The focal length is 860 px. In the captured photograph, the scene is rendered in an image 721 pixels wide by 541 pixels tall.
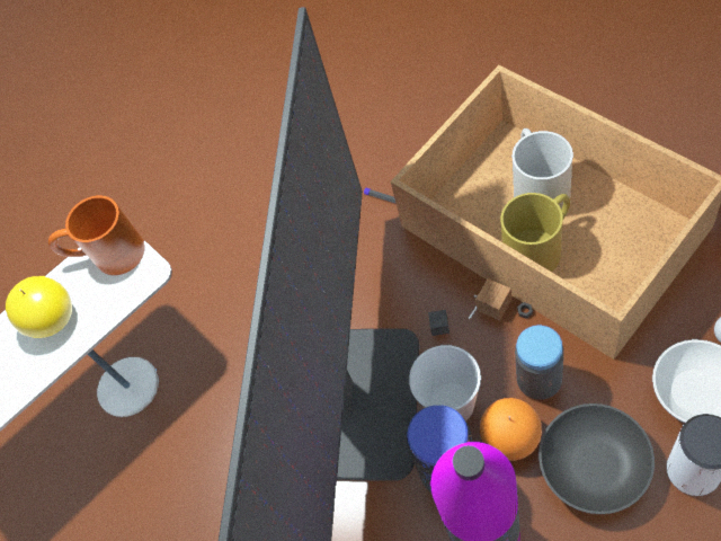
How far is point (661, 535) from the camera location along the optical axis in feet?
3.410

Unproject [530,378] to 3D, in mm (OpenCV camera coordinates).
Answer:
(217, 138, 1091)

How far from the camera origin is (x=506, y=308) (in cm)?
122.3

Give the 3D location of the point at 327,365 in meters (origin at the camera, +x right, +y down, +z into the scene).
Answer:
(-0.039, 0.112, 1.010)

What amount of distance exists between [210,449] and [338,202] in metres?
0.398

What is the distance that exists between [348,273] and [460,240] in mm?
179

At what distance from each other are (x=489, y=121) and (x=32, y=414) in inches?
32.44

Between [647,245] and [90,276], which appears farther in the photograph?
[647,245]

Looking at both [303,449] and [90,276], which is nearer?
[303,449]

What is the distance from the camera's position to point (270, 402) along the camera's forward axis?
2.588 feet

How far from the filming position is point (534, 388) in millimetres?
1115

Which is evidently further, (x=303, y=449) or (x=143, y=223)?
(x=143, y=223)

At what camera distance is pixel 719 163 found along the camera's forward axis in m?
1.282

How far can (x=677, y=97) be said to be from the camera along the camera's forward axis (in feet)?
4.449

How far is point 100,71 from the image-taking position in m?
1.615

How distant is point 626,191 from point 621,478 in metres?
0.443

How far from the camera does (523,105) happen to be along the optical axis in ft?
4.326
